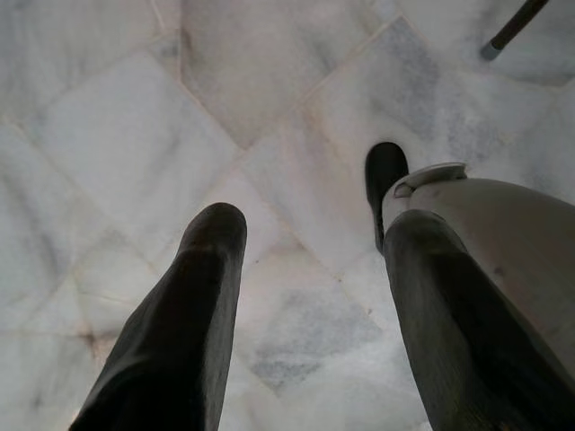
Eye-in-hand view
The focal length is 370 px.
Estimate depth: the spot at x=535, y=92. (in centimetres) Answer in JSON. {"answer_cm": 57.2}
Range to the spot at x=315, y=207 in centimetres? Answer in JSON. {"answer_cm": 64.7}
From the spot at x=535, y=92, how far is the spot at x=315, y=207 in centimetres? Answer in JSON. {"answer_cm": 39.5}
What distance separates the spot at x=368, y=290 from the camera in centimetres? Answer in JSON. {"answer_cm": 65.8}
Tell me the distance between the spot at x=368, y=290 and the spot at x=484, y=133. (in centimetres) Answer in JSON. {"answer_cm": 32.8}
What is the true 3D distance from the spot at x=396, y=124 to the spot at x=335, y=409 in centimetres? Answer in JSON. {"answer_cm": 54.4}
